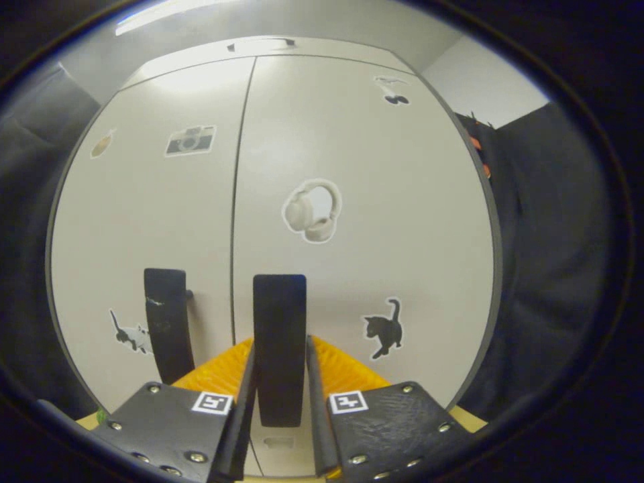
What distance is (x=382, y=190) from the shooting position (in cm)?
17.0

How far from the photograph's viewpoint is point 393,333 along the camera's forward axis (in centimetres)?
15.7

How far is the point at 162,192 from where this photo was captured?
13.8 cm

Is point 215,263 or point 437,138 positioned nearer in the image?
point 215,263

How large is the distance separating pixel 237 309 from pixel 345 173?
0.479 feet

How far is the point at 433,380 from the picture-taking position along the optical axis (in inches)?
6.30

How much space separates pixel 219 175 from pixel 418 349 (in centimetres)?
24.2

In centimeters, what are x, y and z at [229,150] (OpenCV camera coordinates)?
(-7.4, -8.8, 15.3)

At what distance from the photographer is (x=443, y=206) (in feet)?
0.585

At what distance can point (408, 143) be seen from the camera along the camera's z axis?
0.600ft

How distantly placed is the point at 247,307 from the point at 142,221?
121 millimetres

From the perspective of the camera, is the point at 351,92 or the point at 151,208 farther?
the point at 351,92

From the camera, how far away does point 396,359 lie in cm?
15.6

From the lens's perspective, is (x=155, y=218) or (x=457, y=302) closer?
(x=155, y=218)

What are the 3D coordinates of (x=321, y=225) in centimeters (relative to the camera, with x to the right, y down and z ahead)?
(0.0, -1.4, 15.8)

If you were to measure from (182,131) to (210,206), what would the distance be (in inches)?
3.97

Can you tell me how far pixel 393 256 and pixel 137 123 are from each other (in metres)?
0.306

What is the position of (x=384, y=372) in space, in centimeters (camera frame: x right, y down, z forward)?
(6.2, 12.9, 15.3)

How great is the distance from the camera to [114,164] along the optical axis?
128mm

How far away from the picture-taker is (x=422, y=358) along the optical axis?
0.524 ft

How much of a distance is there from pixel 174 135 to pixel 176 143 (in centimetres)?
1.4
